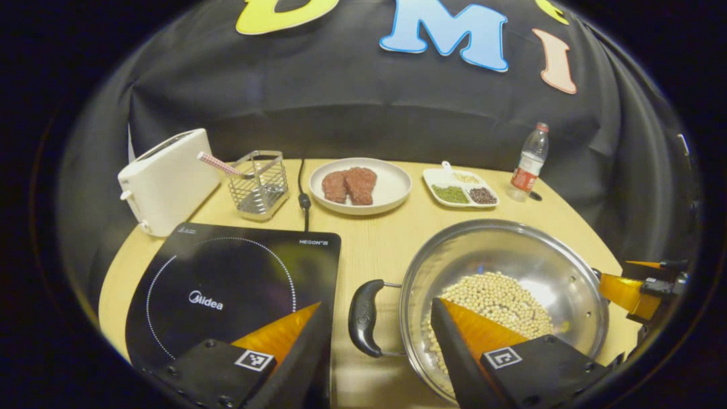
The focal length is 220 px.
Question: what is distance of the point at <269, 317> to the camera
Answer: 0.170 metres.

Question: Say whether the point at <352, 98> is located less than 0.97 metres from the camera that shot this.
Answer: Yes.

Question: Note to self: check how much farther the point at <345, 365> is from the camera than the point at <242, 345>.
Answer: 0.091 metres.

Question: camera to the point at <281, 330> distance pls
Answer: 0.098 metres.

